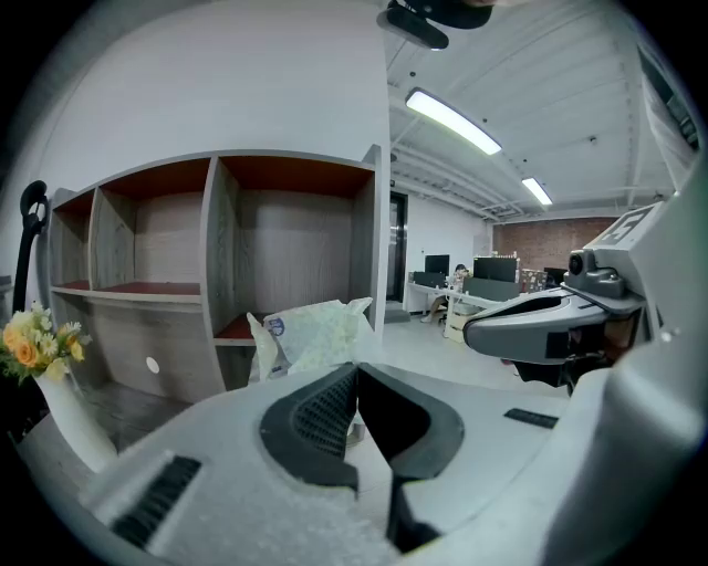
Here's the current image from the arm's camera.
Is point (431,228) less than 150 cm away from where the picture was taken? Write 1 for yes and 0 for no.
0
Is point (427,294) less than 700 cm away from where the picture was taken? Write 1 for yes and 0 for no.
1
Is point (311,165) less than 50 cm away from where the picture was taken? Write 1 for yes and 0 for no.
1
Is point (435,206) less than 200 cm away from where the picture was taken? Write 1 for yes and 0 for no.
0
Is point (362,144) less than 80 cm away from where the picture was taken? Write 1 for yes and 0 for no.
1
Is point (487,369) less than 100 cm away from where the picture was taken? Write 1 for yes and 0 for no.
0
